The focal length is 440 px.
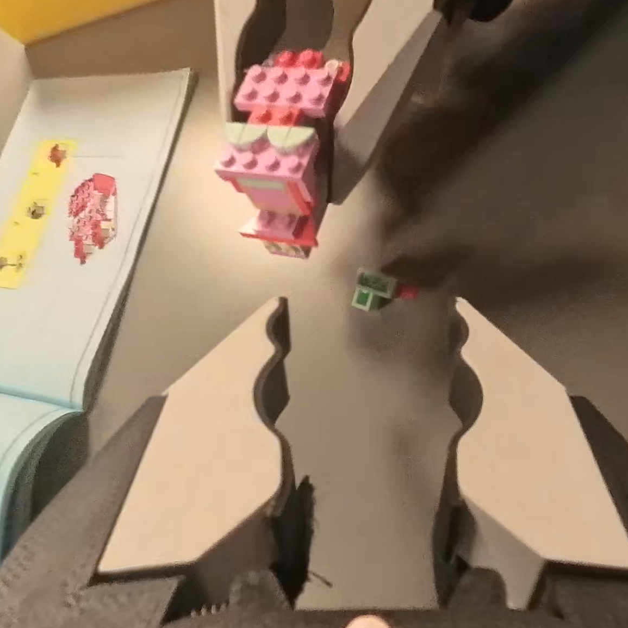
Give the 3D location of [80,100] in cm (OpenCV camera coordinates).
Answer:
(-13.6, -12.7, 30.1)

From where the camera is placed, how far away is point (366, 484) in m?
0.163

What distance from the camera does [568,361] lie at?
0.150m

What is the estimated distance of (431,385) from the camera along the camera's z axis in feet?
0.545

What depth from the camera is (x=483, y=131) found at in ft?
0.639

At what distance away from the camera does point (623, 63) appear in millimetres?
180

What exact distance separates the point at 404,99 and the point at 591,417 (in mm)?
112

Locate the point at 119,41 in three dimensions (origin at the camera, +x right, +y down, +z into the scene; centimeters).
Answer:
(-11.5, -16.7, 30.8)

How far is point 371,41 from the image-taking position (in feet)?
0.446

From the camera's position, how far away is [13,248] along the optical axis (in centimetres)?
27.8

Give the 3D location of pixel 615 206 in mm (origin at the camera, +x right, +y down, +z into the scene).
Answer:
(122, -42, 162)

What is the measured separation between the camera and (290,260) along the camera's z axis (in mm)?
210

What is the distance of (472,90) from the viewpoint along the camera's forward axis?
8.01 inches
